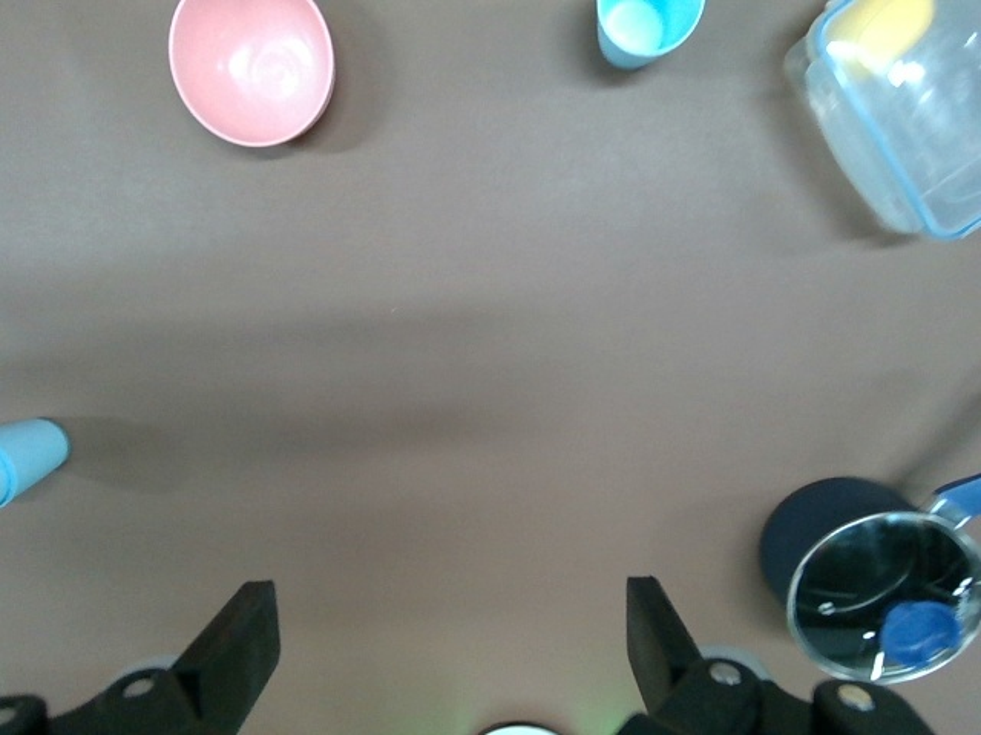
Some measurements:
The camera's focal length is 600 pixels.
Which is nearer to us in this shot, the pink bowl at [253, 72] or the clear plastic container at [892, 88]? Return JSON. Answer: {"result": "clear plastic container"}
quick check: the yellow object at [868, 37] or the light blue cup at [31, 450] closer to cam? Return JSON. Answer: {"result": "yellow object"}
